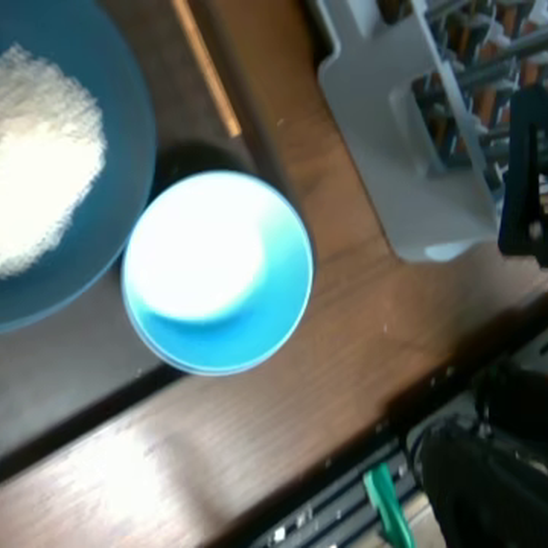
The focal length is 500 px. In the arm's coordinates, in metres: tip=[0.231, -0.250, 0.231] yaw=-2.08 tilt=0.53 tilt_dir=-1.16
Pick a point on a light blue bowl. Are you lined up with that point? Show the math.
Light blue bowl: pixel (219, 343)
Spot straight below the gripper: (82, 311)
Gap right in the picture ~ 0.088 m
Gap up in the picture ~ -0.022 m
Picture right, in the arm's axes = (cos(yaw), sin(yaw)) = (cos(-2.08), sin(-2.08)) = (-0.487, -0.873)
Picture up, in the arm's axes = (-sin(yaw), cos(yaw)) = (0.873, -0.487)
Move = gap right * picture right + gap up * picture up = 0.088 * (-0.487, -0.873) + (-0.022) * (0.873, -0.487) = (-0.062, -0.066) m
New position = tip + move = (0.231, -0.250) + (-0.062, -0.066) = (0.169, -0.316) m
Distance to move = sqrt((-0.062)**2 + (-0.066)**2) = 0.091 m
Lined up (within 0.02 m)? 0.091 >= 0.02, so no
